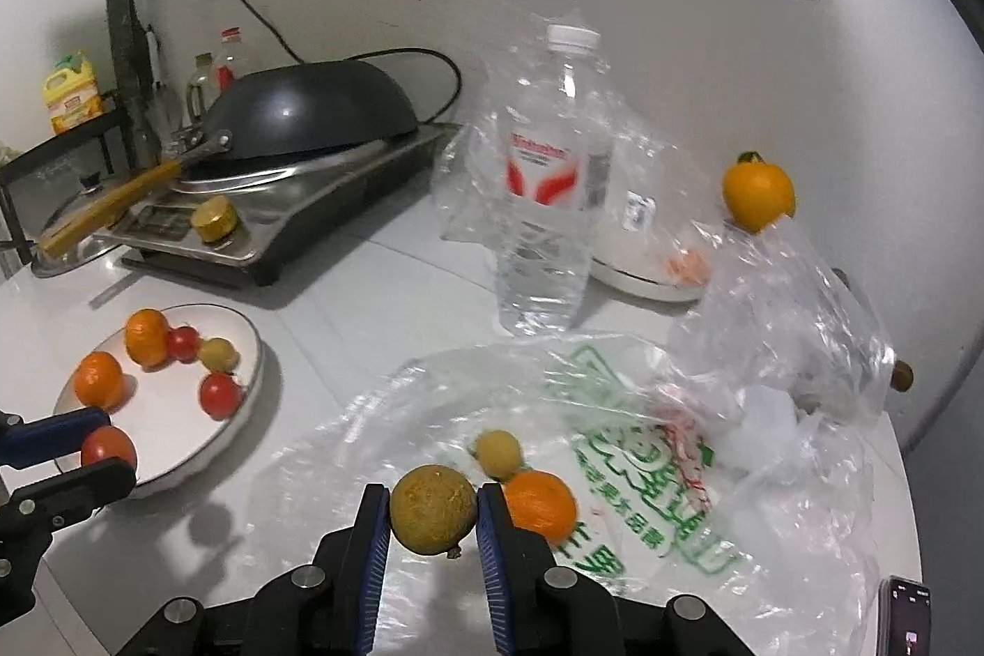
Compute the depth of the white plate at (176,438) in camera coordinates.
A. 24.5cm
B. 38.9cm

A

How wide is the yellow-green fruit at (431,498), for grasping purposes?
A. 1.1cm
B. 4.9cm
C. 2.3cm

C

Q: distance between the small yellow fruit at (219,356) and the white plate at (176,438)?
A. 13.2cm
B. 3.2cm
C. 6.5cm

C

distance camera the small yellow fruit at (219,356)
A. 41.3cm
B. 27.4cm

B

